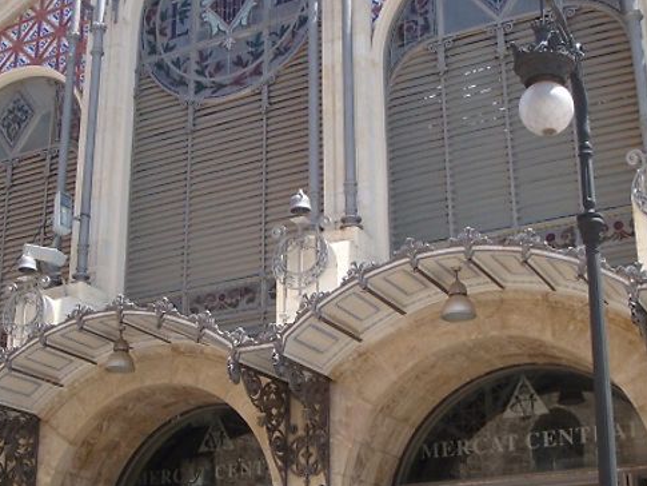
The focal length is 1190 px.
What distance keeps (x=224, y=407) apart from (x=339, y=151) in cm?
368

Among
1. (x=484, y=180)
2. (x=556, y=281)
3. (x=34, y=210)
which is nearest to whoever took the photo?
(x=556, y=281)

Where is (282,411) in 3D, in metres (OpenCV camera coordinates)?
(-0.46, 1.85, 12.96)

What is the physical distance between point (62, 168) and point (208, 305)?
10.0ft

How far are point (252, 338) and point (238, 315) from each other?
243 centimetres

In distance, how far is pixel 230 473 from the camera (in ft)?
50.0

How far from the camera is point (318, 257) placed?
43.0 ft

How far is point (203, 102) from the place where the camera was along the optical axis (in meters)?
16.5

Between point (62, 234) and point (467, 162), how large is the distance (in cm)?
563

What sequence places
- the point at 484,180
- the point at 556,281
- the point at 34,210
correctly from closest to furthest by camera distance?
the point at 556,281 < the point at 484,180 < the point at 34,210

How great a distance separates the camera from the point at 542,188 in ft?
44.7

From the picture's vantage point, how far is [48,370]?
46.5 feet

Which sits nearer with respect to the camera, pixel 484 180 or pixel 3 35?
pixel 484 180

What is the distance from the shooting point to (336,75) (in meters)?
15.0

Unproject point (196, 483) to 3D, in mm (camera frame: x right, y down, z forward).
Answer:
(-1668, 3168, 15448)

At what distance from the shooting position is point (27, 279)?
50.3ft

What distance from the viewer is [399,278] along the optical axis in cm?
1190

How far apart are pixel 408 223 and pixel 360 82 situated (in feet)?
6.30

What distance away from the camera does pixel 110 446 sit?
15.3 metres

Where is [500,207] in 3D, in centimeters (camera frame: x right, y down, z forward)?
(204, -40, 1380)

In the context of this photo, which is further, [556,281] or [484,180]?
[484,180]

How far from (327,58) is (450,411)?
4744 millimetres

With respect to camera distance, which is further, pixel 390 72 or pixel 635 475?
pixel 390 72
